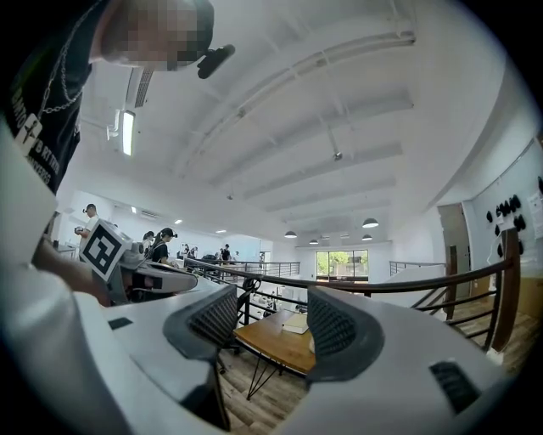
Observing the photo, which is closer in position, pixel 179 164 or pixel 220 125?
pixel 220 125

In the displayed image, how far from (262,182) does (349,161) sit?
9.054 ft

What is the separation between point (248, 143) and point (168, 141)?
5.991 ft

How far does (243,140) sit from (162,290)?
3.052 metres

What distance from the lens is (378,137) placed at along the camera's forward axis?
2.065 m

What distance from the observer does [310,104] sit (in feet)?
5.576

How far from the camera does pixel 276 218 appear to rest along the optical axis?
6.307m

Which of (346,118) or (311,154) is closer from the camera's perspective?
(346,118)

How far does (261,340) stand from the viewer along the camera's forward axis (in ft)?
1.938

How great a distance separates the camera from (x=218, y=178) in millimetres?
3942

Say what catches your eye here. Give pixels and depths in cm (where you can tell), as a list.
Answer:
- table [270, 341]
- pale notebook [297, 323]: 74.3 cm

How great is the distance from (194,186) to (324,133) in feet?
13.802

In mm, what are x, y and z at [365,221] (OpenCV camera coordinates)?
(2942, -8, 3520)

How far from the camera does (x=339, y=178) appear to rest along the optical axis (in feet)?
12.152

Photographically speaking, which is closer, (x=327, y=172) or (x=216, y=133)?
(x=216, y=133)

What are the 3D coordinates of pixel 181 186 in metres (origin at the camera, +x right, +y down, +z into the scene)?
(-3.066, -1.189, 3.757)

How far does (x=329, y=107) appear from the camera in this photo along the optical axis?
1692mm

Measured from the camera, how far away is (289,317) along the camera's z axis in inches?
36.16
